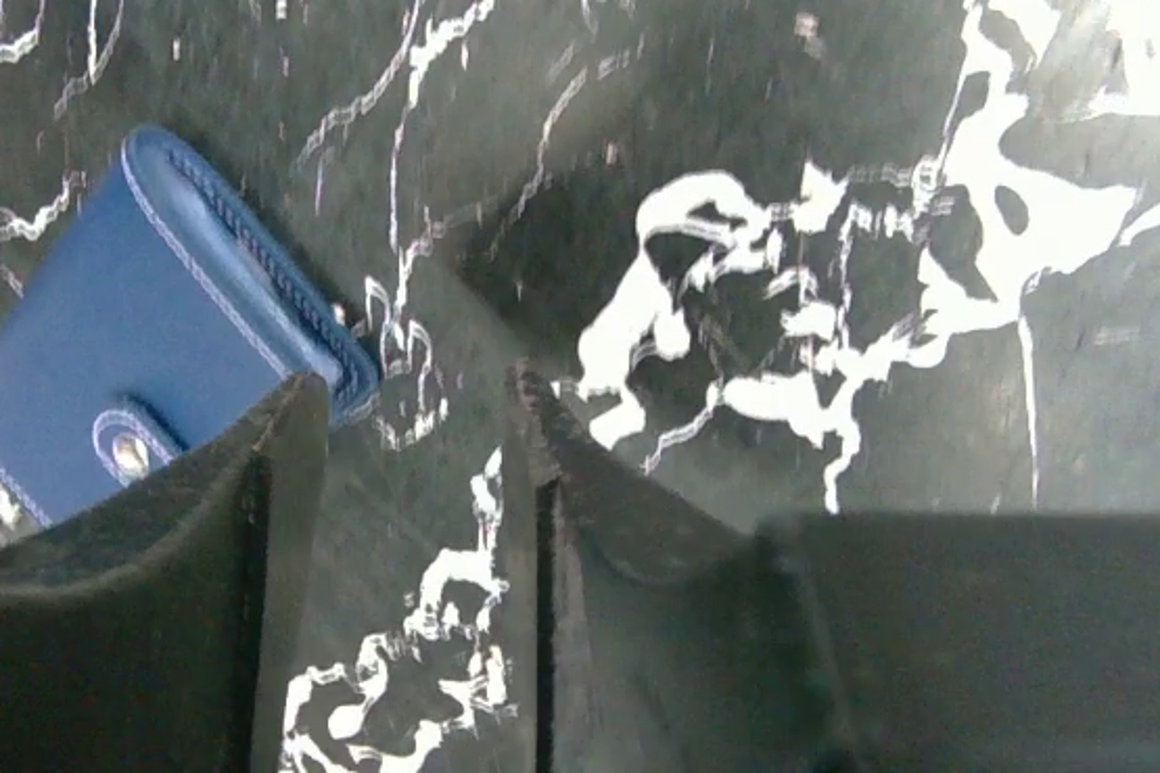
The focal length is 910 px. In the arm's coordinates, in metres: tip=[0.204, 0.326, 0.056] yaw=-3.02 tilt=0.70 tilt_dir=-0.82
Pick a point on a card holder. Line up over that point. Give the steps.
Card holder: at (168, 318)
Spot straight below the gripper: (503, 309)
Gap right in the picture ≈ -0.070 m
Gap up in the picture ≈ -0.007 m
Picture right, in the arm's axes = (cos(yaw), sin(yaw)) = (cos(-3.02), sin(-3.02)) = (-0.993, -0.121)
Picture up, in the arm's axes = (-sin(yaw), cos(yaw)) = (0.121, -0.993)
Move = gap right · picture right + gap up · picture up = -0.070 · (-0.993, -0.121) + (-0.007) · (0.121, -0.993) = (0.069, 0.015) m
Goal = tip + move = (0.204, 0.326) + (0.069, 0.015) = (0.273, 0.341) m
Length of the move = √(0.069² + 0.015²) = 0.071 m
Lined up before moving (within 0.02 m)? 0.071 ≥ 0.02, so no
